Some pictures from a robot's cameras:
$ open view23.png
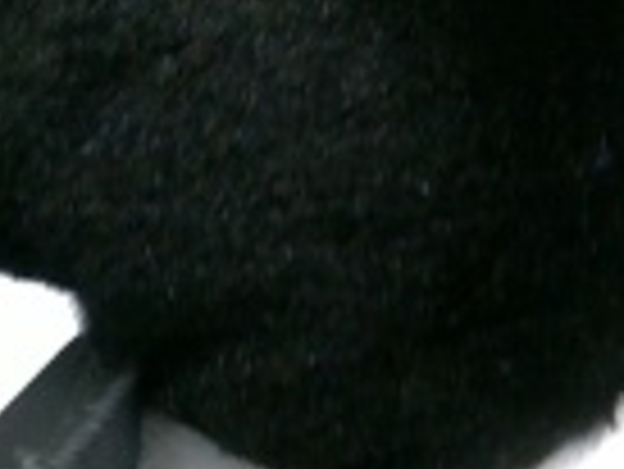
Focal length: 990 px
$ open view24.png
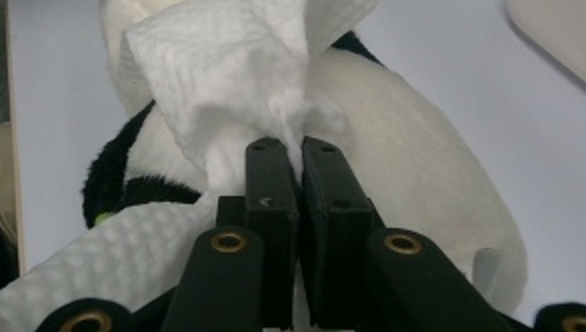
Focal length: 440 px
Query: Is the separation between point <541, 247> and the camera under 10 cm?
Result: nope
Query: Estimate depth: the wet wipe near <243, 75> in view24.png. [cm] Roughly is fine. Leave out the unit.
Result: 12
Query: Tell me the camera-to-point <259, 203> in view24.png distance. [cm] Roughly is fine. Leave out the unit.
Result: 8
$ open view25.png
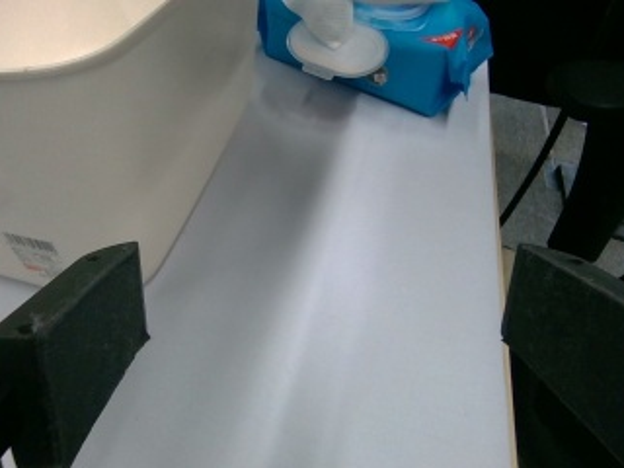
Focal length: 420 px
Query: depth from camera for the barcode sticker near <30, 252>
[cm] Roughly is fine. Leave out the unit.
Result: 19
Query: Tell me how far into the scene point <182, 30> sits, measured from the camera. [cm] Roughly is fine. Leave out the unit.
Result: 19
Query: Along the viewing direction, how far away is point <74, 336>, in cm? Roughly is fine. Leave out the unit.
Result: 7
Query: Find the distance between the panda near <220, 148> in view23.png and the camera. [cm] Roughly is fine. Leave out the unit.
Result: 9
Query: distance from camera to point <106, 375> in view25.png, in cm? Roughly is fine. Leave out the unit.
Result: 8
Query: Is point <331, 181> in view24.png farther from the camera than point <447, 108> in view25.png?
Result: nope
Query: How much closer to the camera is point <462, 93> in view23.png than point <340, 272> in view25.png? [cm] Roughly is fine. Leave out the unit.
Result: 18
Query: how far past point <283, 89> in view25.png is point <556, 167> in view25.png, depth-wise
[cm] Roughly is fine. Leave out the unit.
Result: 112
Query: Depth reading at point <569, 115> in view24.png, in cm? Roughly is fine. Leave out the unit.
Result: 28
